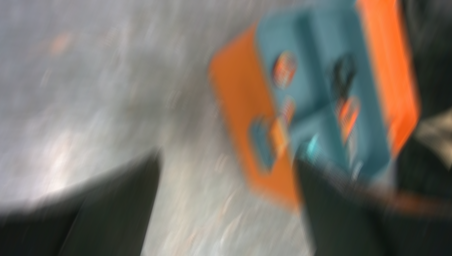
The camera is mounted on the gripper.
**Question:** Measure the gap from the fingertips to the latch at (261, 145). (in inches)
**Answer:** About 2.5 inches.

